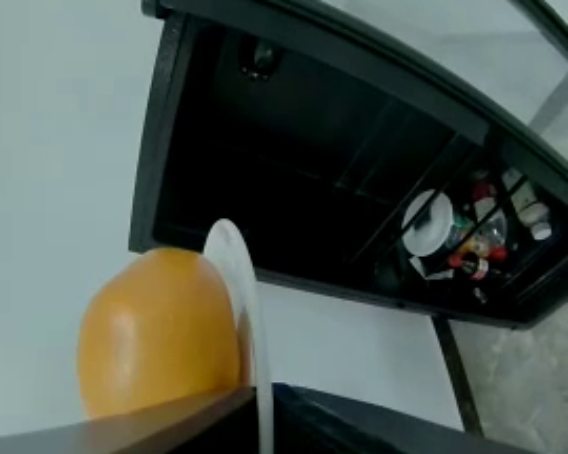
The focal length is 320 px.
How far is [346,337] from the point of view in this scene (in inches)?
34.04

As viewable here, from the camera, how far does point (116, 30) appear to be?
0.60m

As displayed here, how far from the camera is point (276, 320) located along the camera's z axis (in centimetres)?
81.7

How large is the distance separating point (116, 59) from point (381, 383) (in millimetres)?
1074

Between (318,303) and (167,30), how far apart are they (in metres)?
0.79

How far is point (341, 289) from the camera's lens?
0.57 m

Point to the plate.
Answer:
(242, 316)

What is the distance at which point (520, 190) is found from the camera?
0.62 meters

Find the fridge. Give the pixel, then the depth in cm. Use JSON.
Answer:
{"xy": [331, 160], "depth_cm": 71.0}

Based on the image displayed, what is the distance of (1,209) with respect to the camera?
0.68 metres

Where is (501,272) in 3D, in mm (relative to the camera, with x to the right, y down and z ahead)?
(535, 106, 697)

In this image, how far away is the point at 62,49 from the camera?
0.61 m

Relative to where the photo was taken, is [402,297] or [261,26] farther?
[402,297]

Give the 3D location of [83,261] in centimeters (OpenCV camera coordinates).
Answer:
(-49.6, 8.3, 69.9)

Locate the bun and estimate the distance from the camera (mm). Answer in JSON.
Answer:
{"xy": [150, 328], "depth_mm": 100}

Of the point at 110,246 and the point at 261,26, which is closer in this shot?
the point at 261,26

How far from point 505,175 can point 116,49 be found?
949 mm

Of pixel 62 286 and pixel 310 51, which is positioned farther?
pixel 62 286

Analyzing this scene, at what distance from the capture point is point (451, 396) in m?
0.86

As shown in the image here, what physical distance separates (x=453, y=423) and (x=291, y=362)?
1.808 feet
